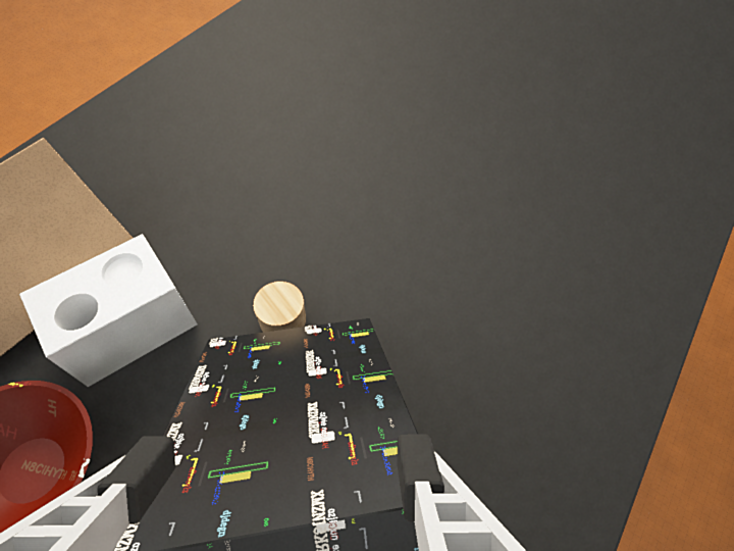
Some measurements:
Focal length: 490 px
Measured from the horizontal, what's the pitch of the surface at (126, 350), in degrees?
90
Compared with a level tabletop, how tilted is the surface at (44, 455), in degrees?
0
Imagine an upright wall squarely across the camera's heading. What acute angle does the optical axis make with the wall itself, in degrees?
31
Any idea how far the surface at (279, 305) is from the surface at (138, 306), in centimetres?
8
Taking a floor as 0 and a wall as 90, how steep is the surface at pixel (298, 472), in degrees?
44
